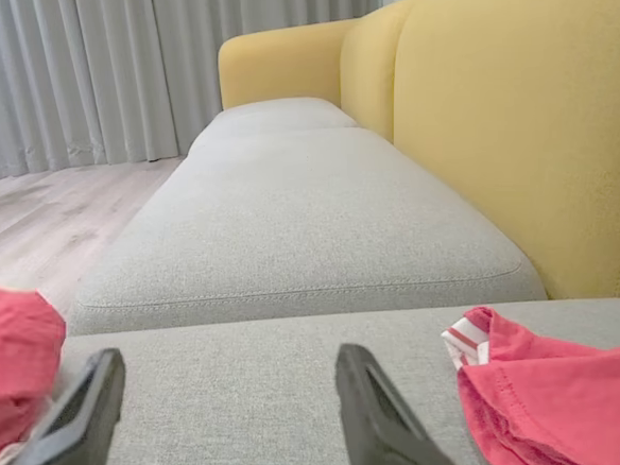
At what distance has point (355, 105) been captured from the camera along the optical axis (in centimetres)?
216.4

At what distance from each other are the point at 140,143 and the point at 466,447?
3678 mm

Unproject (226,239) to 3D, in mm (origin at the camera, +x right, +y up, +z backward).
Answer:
(-104, -8, -655)

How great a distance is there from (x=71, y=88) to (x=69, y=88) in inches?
0.58

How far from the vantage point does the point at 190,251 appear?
63.7 centimetres

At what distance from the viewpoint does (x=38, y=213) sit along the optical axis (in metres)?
2.436

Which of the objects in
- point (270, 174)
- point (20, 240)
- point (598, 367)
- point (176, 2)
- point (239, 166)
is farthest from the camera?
point (176, 2)

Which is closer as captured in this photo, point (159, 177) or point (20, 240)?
point (20, 240)

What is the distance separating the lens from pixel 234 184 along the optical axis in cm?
90.5

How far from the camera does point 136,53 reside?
11.368 ft

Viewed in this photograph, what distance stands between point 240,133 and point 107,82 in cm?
228.4

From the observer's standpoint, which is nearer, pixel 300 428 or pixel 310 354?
pixel 300 428

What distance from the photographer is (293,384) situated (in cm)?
31.1

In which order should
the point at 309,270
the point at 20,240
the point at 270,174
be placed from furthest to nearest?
the point at 20,240
the point at 270,174
the point at 309,270

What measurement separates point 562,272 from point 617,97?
180mm

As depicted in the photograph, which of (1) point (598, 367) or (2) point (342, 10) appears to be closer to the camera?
(1) point (598, 367)

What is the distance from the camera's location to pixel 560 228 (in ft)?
2.045

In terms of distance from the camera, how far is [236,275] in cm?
58.6

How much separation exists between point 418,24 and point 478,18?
42.4 cm

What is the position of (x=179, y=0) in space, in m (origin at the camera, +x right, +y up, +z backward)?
(-0.819, 1.433, -3.419)

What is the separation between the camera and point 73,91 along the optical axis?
3.524 metres

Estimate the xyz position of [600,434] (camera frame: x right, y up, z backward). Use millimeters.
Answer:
(119, -83, -222)

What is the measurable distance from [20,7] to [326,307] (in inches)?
145.43
